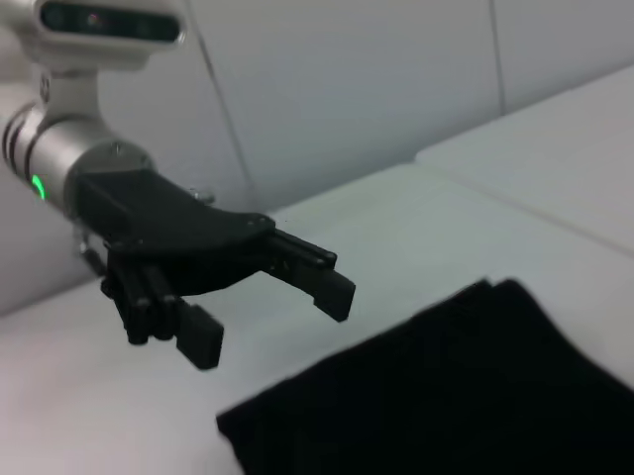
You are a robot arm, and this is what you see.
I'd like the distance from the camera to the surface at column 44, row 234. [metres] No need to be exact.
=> About 0.74 m.
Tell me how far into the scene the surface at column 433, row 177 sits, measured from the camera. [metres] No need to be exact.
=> About 0.75 m.
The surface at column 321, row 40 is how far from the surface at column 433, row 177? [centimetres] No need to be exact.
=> About 23 cm.
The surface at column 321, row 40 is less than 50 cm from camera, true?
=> No.
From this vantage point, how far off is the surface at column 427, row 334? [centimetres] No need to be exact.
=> About 47 cm.
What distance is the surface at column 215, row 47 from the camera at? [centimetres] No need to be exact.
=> About 73 cm.
